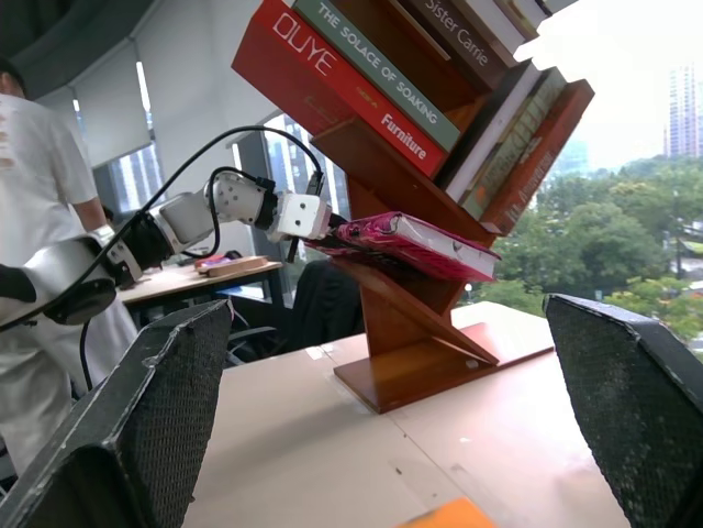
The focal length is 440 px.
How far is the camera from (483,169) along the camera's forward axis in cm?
49.8

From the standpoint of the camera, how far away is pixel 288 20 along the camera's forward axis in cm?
40.4

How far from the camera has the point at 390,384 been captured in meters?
0.54

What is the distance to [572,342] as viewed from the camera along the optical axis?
0.09 m

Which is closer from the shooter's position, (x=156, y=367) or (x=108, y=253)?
(x=156, y=367)

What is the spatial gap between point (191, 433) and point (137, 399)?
0.02 m

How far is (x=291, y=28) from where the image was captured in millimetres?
406

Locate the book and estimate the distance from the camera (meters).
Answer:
[423,243], 0.420 meters

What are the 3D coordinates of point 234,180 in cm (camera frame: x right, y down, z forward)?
(-12.5, -9.2, 47.9)

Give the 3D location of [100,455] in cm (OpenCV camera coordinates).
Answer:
(-3.3, 2.6, 5.6)

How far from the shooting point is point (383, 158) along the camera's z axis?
0.47 meters

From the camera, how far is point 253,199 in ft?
1.60

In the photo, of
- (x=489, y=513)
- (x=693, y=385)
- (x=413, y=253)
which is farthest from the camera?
(x=413, y=253)

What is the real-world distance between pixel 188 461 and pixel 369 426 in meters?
0.45

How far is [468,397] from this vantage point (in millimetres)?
496

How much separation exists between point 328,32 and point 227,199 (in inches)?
7.93

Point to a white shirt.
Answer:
(38, 164)

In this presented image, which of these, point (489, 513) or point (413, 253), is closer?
point (489, 513)

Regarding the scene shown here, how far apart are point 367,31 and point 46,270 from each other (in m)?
0.40
